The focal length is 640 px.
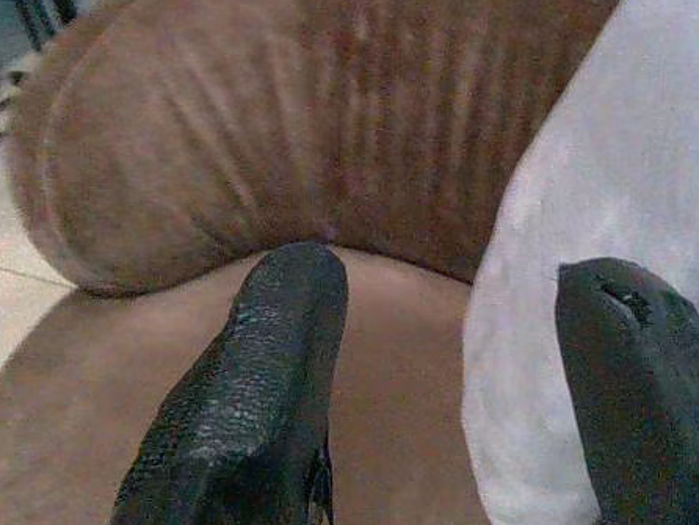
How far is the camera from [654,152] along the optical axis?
0.978ft

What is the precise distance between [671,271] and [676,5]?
0.462 feet

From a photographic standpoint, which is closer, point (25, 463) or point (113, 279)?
point (25, 463)

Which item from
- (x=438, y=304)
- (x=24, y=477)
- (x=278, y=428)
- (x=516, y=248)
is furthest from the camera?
(x=438, y=304)

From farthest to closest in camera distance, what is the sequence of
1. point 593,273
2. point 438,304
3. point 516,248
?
point 438,304
point 516,248
point 593,273

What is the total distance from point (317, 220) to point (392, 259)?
100 mm

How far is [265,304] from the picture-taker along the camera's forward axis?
77 millimetres

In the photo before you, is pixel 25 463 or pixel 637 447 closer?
pixel 637 447

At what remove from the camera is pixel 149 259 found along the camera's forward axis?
2.348 feet

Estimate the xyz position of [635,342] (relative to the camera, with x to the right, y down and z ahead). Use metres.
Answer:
(0.033, 0.009, 0.072)

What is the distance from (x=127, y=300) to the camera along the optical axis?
73.3 cm

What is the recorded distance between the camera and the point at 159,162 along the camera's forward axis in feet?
2.209

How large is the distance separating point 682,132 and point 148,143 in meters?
0.528

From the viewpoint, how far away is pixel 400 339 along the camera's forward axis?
25.24 inches

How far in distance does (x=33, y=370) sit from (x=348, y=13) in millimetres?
484

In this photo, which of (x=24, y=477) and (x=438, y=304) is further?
(x=438, y=304)

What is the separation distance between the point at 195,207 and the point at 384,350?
26.5 cm

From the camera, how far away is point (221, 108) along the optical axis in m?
0.676

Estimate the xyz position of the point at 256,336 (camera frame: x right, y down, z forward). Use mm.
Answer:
(-10, 8, 71)

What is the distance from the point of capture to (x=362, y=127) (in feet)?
2.194

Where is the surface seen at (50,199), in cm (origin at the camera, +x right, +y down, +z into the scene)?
(-29.7, -6.3, 65.5)

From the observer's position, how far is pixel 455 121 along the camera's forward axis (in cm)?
61.9

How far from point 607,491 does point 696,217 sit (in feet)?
0.782
